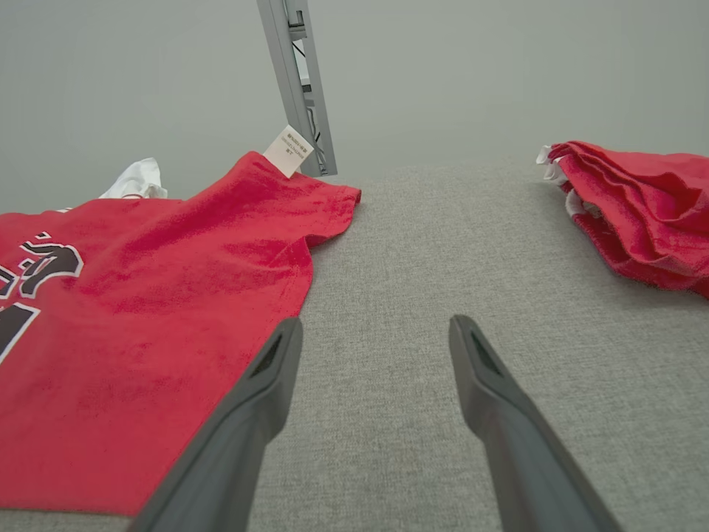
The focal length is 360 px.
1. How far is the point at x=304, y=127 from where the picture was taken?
0.638 meters.
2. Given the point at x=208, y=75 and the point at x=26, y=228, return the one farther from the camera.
The point at x=208, y=75.
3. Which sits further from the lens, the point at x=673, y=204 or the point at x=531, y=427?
The point at x=673, y=204.
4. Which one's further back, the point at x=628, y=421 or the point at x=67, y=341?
The point at x=67, y=341.
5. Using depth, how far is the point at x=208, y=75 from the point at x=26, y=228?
0.395 meters.
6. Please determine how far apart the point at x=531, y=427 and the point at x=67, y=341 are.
0.211 meters.
